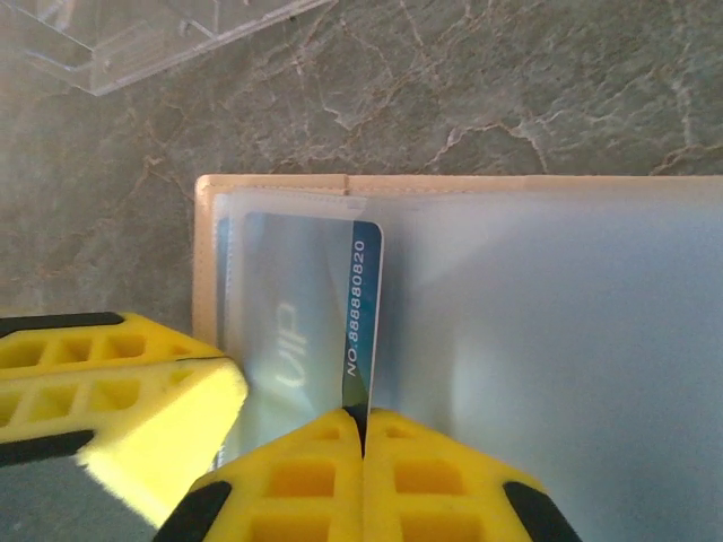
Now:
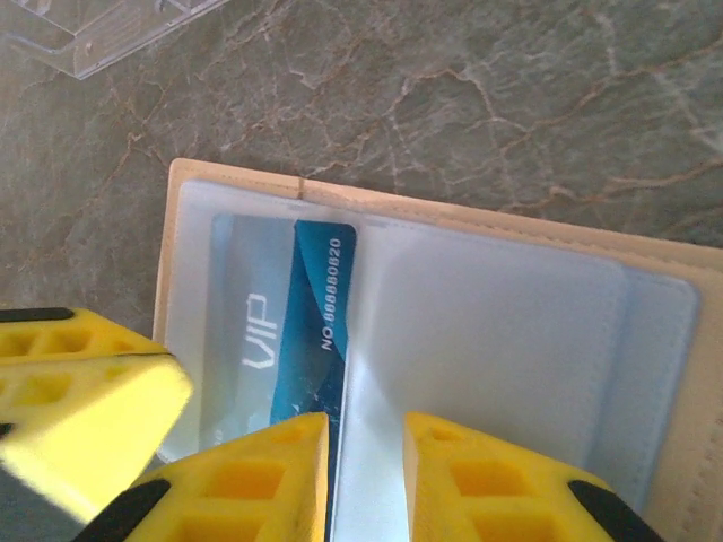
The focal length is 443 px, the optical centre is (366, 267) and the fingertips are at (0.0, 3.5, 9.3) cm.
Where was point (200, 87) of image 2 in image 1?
[225, 116]
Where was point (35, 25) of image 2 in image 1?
[51, 39]
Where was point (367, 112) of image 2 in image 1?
[408, 159]
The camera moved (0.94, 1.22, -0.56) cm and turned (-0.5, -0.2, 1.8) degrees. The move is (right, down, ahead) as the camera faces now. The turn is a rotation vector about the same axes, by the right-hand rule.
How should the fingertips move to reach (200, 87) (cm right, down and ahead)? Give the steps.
Same point in image 1: (225, 116)
Lens distortion: small
Without the rotation = (225, 116) rotated by (0.5, 0.2, -1.8) degrees = (222, 116)
Parallax in y = 116 - 87 = 29 px
Pixels from centre = 116 - 267 = -151 px
Depth = (focal length * move down - pixels from centre * move ahead) / parallax = (443 * 1.22 - (-151) * (-0.56)) / 29 = (540.46 - 84.56) / 29 = 455.9 / 29 = 15.7 cm
Right of the camera = (x - centre x) * depth / focal length = (200 - 366) * 15.7 / 443 = -5.9 cm
Down from the camera = (y - centre y) * depth / focal length = (87 - 267) * 15.7 / 443 = -6.4 cm
From the fingertips = (right, down, depth) - fingertips = (-5.9, -6.4, 15.7) - (0.0, 3.5, 9.3) = (-5.9, -9.9, 6.4) cm
Between the fingers? no
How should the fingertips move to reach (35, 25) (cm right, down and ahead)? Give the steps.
Same point in image 1: (51, 39)
Lens distortion: small
Without the rotation = (51, 39) rotated by (0.5, 0.2, -1.8) degrees = (45, 45)
Parallax in y = 45 - 25 = 20 px
Pixels from centre = 45 - 267 = -222 px
Depth = (focal length * move down - pixels from centre * move ahead) / parallax = (443 * 1.22 - (-222) * (-0.56)) / 20 = (540.46 - 124.32) / 20 = 416.14 / 20 = 20.8 cm
Right of the camera ≈ -15.7 cm
Down from the camera ≈ -11.5 cm
From the fingertips = (right, down, depth) - fingertips = (-15.7, -11.5, 20.8) - (0.0, 3.5, 9.3) = (-15.7, -15.0, 11.5) cm
Between the fingers? no
